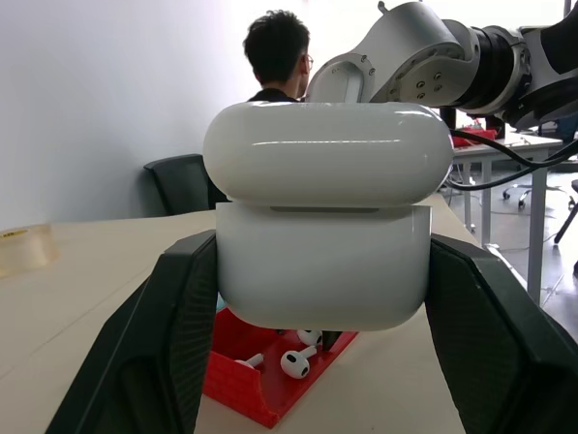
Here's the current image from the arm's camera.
| the case seen at x=322, y=229 z distance from camera | 3.4 inches |
| point x=301, y=389 depth estimate | 9.5 inches |
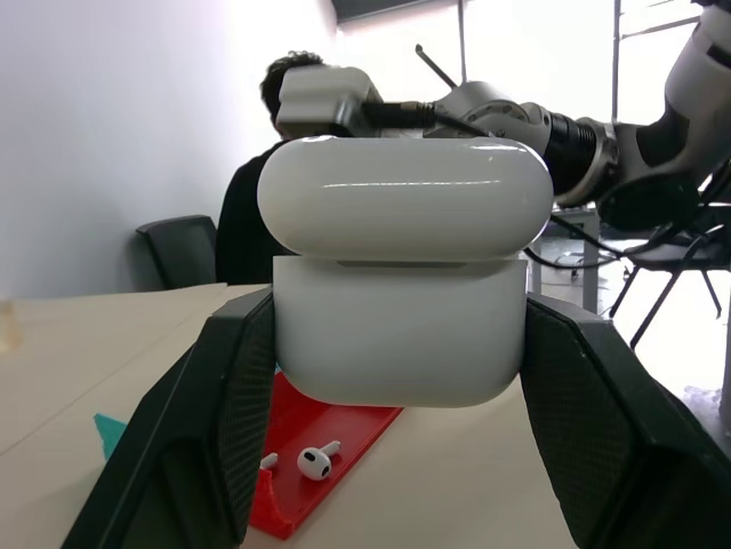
| point x=346, y=142 z distance from camera | 3.3 inches |
| the case seen at x=399, y=297 depth estimate | 3.4 inches |
